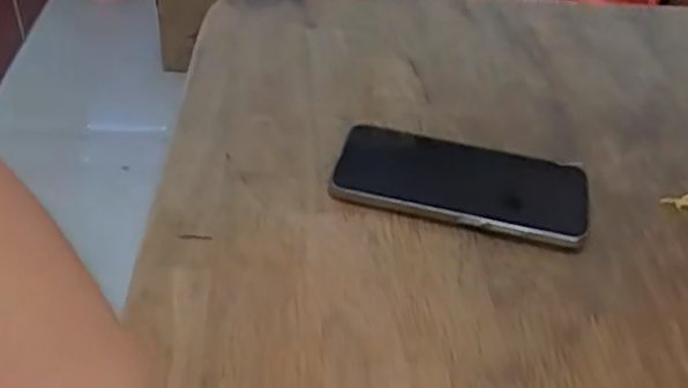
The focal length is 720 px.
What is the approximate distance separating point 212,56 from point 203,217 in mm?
179

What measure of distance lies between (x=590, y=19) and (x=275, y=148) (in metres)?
0.359

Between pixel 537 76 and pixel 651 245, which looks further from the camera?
pixel 537 76

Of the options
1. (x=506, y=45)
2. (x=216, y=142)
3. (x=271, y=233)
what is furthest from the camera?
(x=506, y=45)

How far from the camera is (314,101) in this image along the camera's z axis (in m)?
0.552

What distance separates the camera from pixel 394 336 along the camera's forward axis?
0.379 meters

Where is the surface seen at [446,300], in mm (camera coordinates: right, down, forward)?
(57, 59, 399)

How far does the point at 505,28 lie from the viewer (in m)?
0.676

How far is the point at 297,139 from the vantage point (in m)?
0.503

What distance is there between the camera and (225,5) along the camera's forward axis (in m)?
0.647

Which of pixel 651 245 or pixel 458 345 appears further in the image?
pixel 651 245

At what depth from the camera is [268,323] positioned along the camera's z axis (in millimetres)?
377

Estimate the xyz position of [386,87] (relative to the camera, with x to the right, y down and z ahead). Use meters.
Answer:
(0.033, -0.085, 0.571)

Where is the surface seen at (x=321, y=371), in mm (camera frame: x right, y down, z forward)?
(-11, 88, 357)

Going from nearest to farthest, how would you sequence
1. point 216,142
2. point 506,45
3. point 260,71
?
1. point 216,142
2. point 260,71
3. point 506,45

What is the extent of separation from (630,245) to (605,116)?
0.148m

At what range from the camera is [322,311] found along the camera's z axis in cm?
38.9

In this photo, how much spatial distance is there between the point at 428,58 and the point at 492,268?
23.8 cm

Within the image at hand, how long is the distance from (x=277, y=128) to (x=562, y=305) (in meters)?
0.227

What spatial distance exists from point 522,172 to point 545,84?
0.156 m

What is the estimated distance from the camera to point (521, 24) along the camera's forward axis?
2.236 feet

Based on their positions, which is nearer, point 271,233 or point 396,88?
point 271,233

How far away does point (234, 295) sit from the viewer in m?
0.383
